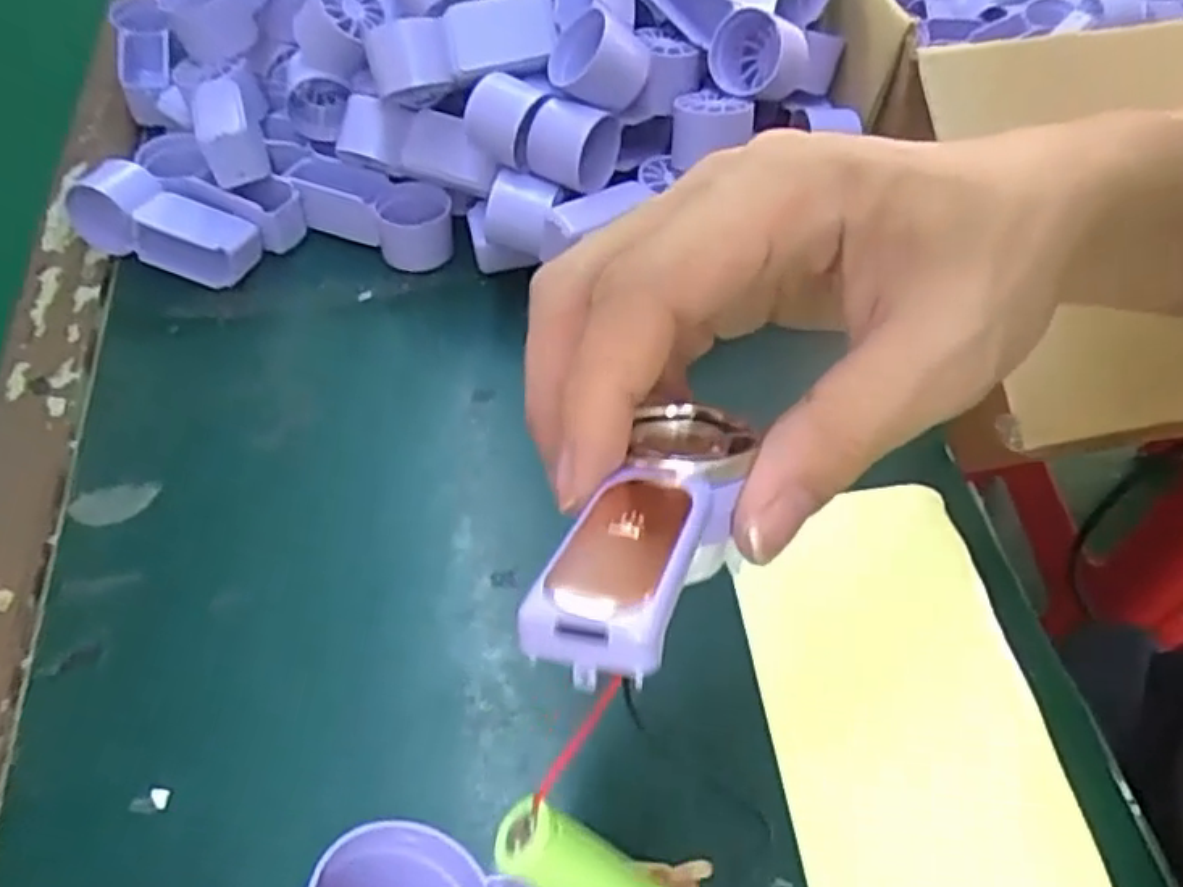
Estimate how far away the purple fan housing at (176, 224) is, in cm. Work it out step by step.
Edges: (72, 185), (247, 274)
Real size ≈ 10.1 cm
Apparent size = √((247 − 72)² + (274 − 185)²) = 196 px
Focal length ≈ 920 px
Distance from the camera = focal length × real size ÷ apparent size = 920 × 10.1 ÷ 196 = 47.4 cm
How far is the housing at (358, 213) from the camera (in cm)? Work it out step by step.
Edges: (283, 177), (452, 223)
Real size ≈ 9.3 cm
Apparent size = √((452 − 283)² + (223 − 177)²) = 175 px
Distance from the camera = focal length × real size ÷ apparent size = 920 × 9.3 ÷ 175 = 48.9 cm
